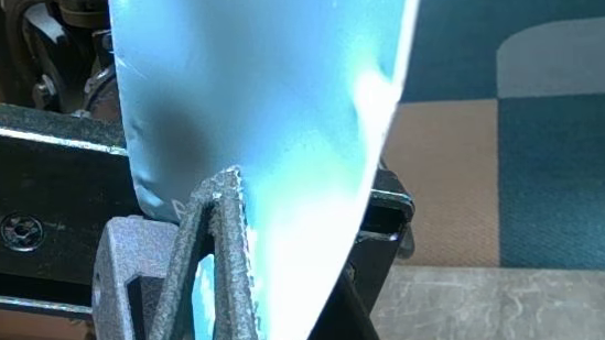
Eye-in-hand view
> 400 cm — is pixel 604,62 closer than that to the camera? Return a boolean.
true
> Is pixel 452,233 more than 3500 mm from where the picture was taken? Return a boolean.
false
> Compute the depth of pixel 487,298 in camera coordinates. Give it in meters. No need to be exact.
1.38 m from the camera.
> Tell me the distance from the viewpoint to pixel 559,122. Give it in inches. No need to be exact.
That's 73 in.
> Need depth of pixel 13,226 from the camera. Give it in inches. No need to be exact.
7 in from the camera.
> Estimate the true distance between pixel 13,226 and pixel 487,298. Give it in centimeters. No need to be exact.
That's roughly 129 cm.
